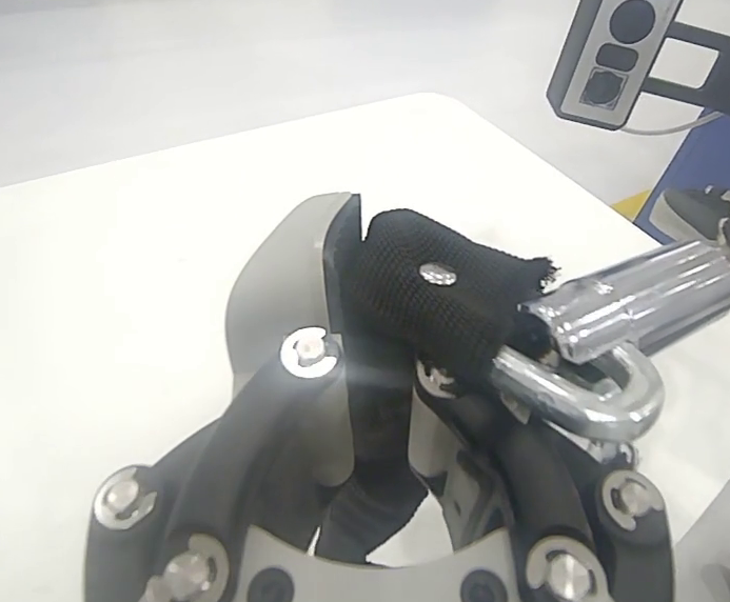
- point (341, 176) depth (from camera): 595 mm
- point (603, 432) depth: 81 mm
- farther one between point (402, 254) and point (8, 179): Point (8, 179)
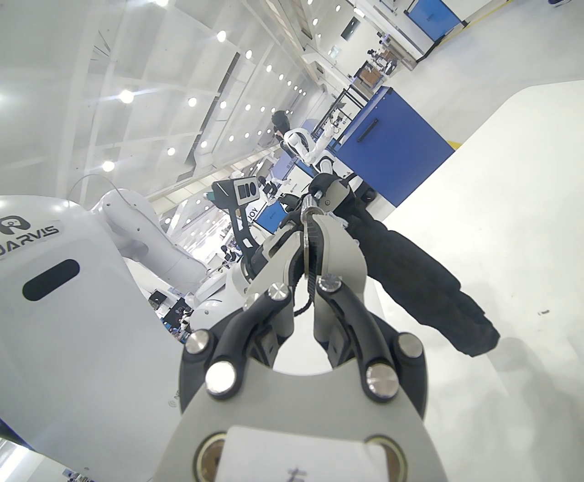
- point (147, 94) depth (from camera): 3325 mm
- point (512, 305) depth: 265 mm
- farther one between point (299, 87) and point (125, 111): Point (299, 87)
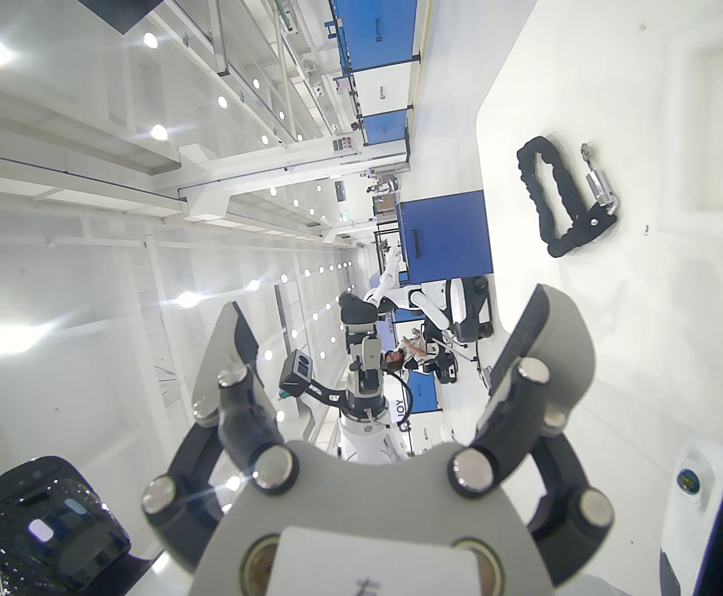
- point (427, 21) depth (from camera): 3419 mm
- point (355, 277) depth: 6550 mm
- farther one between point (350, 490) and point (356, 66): Point (356, 66)
